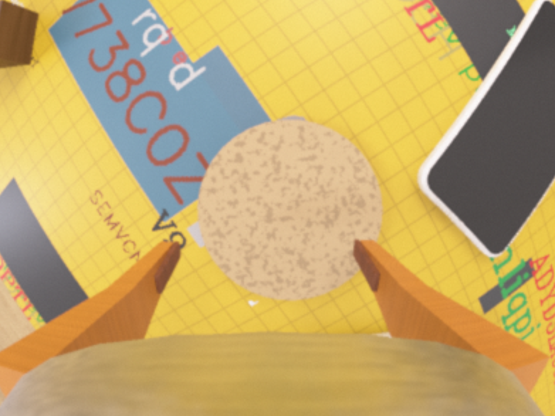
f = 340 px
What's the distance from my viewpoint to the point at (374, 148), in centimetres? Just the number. 15.0
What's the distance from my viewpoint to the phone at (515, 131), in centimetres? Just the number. 13.6
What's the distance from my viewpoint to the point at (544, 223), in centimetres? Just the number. 15.3
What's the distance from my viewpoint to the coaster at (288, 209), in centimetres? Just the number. 15.4
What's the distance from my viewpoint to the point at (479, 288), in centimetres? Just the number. 16.3
